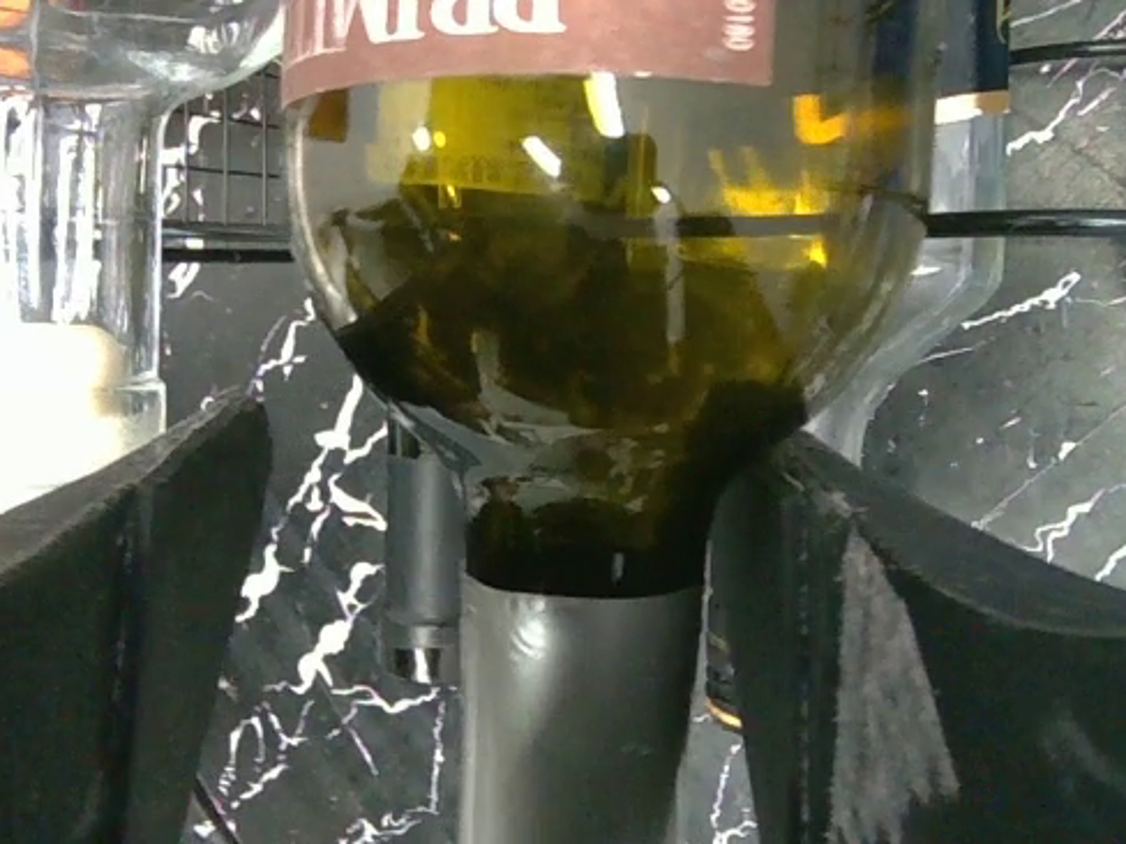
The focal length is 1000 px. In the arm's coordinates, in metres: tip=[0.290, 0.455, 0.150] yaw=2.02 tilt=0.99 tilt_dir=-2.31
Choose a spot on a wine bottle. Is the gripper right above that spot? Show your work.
Wine bottle: pixel (607, 72)
Where the gripper would land: (747, 373)
Offset right in the image: about 0.041 m (measured in the arm's xy plane; from this camera angle, the point appears left of the landing spot)
Offset up in the image: about 0.037 m
Image right, in the arm's axes = (cos(yaw), sin(yaw)) = (cos(2.02), sin(2.02)) = (-0.434, 0.901)
Image up, in the arm's axes = (-sin(yaw), cos(yaw)) = (-0.901, -0.434)
Move = offset right * image right + offset up * image up = 0.041 * (-0.434, 0.901) + 0.037 * (-0.901, -0.434) = (-0.051, 0.021) m
Goal = tip + move = (0.290, 0.455) + (-0.051, 0.021) = (0.239, 0.476) m
Distance to move = sqrt((-0.051)^2 + 0.021^2) = 0.055 m
Lined up (within 0.02 m)? 0.055 >= 0.02, so no
